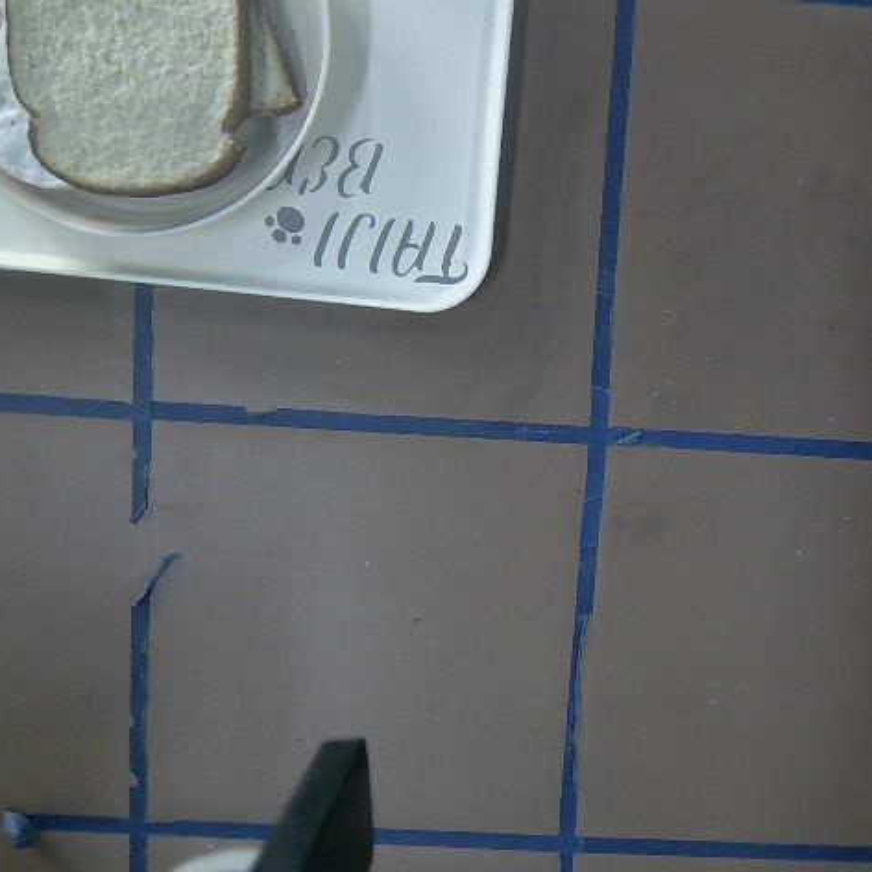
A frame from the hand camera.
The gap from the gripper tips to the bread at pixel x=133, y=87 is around 15.5 inches.
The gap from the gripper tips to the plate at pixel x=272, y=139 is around 15.2 inches.
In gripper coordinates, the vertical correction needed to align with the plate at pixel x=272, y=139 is 7.1 inches up.
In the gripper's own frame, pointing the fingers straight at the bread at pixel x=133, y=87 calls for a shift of 8.4 inches to the left and 7.8 inches up.
